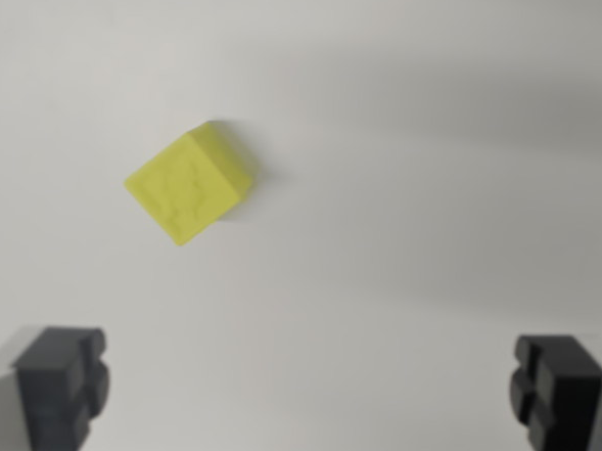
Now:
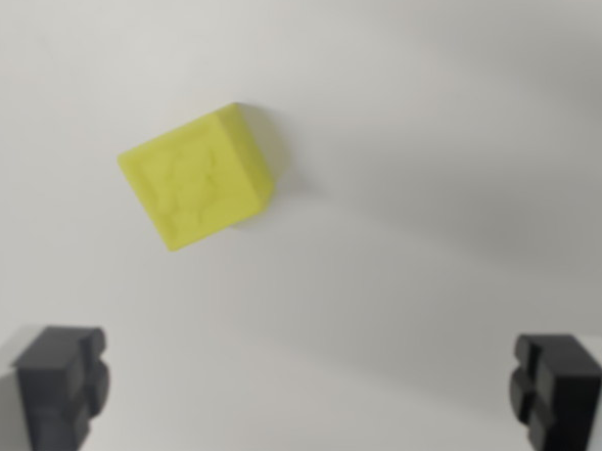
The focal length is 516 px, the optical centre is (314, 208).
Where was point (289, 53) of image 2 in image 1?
[242, 73]
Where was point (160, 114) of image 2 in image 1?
[153, 142]
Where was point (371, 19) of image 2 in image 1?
[300, 31]
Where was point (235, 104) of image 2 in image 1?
[209, 122]
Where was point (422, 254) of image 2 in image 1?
[388, 211]
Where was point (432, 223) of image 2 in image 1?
[390, 184]
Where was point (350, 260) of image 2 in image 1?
[330, 228]
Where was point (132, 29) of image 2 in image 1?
[117, 81]
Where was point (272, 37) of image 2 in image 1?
[225, 63]
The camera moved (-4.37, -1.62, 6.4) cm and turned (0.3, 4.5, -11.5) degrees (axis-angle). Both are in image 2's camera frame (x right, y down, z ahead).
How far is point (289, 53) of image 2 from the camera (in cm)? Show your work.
In image 1: (242, 73)
Lens distortion: small
Corrected for the turn = (242, 73) rotated by (-0.3, -4.5, 11.5) degrees = (229, 58)
Shift in x = 229 − 289 = -60 px
Pixels from centre = 229 − 314 = -85 px
Depth = (focal length × move right − pixels from centre × move ahead) / shift = (516 × (-4.37) − (-85) × 6.4) / (-60) = (-2254.92 − (-544)) / (-60) = -1710.92 / (-60) = 28.5 cm
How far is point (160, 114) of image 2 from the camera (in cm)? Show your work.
In image 1: (153, 142)
Lens distortion: small
Corrected for the turn = (153, 142) rotated by (-0.3, -4.5, 11.5) degrees = (125, 107)
Shift in x = 125 − 160 = -35 px
Pixels from centre = 125 − 314 = -189 px
Depth = (focal length × move right − pixels from centre × move ahead) / shift = (516 × (-4.37) − (-189) × 6.4) / (-35) = (-2254.92 − (-1209.6)) / (-35) = -1045.32 / (-35) = 29.9 cm
